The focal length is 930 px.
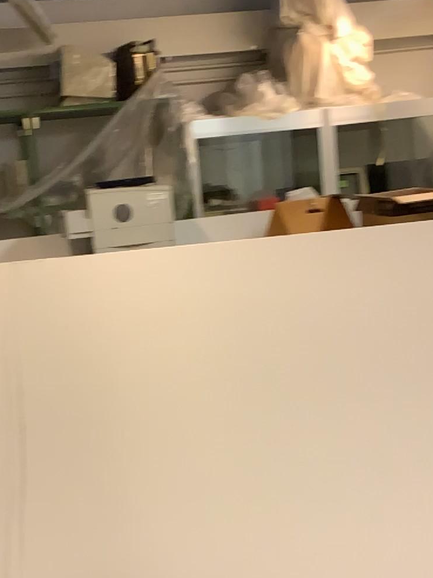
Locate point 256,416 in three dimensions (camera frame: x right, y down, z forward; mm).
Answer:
(145, 459, 3368)

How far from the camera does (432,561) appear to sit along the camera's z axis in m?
3.16

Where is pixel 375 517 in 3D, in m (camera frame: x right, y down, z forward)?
(0.55, 0.79, 3.23)

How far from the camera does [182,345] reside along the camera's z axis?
11.3ft

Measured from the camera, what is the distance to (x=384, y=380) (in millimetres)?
3245

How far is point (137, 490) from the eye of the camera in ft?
11.3

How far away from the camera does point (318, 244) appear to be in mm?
3320

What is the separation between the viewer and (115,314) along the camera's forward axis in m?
3.53

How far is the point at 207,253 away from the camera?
11.3 ft

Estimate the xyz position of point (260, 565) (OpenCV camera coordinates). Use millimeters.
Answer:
(160, 990, 3307)

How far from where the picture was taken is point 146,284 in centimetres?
349

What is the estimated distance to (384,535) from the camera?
3215 mm
